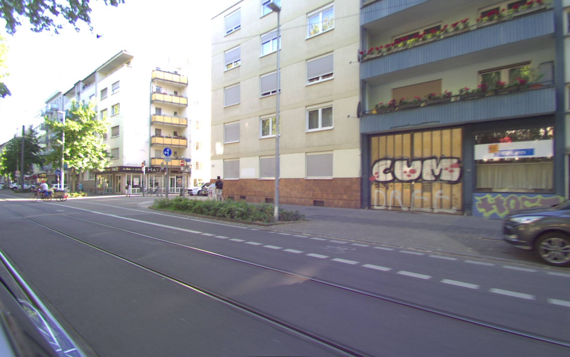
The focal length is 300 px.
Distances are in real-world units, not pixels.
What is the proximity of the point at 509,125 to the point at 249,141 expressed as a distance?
48.2 ft

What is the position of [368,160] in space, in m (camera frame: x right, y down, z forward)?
(4.57, -0.86, 15.31)

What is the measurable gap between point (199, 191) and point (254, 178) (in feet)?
55.0

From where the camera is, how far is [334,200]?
1650 cm

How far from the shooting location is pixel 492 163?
13981 mm

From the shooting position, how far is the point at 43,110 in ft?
213

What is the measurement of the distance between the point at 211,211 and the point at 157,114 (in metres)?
30.0

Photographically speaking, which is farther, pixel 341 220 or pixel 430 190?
pixel 430 190

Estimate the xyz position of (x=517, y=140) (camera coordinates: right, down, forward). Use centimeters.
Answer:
(1099, -166, 1376)

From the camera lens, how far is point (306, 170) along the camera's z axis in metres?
17.9

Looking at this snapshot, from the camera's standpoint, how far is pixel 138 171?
122 ft

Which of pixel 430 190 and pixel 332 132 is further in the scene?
pixel 332 132

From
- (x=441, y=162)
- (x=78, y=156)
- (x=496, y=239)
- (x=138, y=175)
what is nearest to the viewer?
(x=496, y=239)

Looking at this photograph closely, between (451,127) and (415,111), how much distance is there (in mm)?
1639

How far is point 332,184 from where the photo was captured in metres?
16.6

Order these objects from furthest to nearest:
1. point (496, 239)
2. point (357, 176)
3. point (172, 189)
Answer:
point (172, 189), point (357, 176), point (496, 239)

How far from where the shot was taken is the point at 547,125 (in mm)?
10791

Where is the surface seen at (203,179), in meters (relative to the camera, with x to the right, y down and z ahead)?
(-10.90, 0.26, 41.79)

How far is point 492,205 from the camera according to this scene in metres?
11.8

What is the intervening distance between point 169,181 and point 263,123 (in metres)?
24.4

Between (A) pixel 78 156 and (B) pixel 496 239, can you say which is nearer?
(B) pixel 496 239

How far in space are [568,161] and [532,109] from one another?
6.97ft

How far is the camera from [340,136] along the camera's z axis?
16319 mm
